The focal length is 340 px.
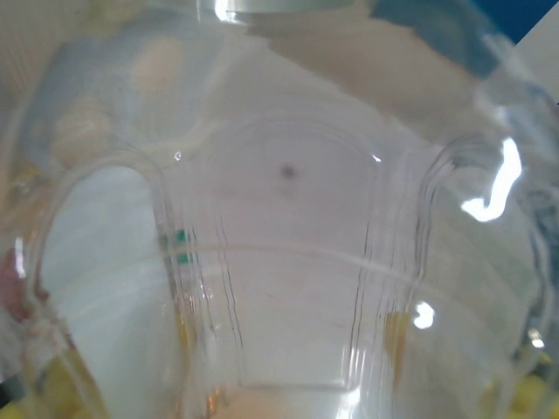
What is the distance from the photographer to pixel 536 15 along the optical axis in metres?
0.515

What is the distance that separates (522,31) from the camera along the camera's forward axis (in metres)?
0.535

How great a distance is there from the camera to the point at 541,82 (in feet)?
1.876
